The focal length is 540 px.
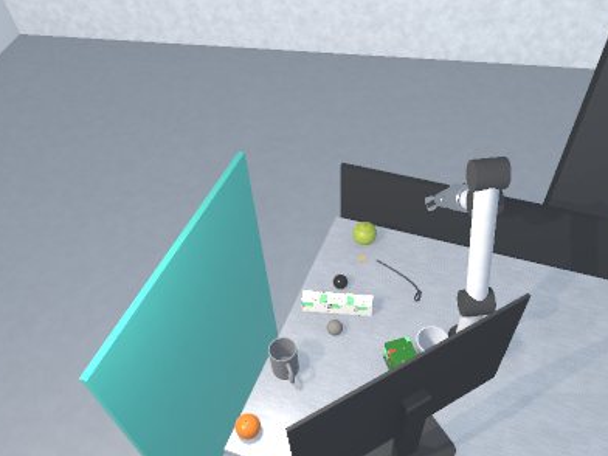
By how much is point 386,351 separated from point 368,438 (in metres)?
0.309

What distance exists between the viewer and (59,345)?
254.1 cm

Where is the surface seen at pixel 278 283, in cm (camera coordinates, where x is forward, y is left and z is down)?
(271.7, 12.6, 27.6)

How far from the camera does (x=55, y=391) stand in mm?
2372

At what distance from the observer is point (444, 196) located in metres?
1.427

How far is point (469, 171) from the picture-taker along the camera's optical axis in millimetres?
1129

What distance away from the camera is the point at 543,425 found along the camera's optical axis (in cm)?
122.1

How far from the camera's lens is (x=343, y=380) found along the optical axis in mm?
1338

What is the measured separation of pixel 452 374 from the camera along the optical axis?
105.1 cm

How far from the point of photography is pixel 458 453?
1.190 metres

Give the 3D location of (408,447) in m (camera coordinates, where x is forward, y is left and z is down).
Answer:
(1.139, -0.229, 0.479)

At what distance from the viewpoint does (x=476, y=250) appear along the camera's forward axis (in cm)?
117.3

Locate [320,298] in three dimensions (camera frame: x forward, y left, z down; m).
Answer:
(1.465, -0.045, 0.192)

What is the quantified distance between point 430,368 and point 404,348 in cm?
34.2
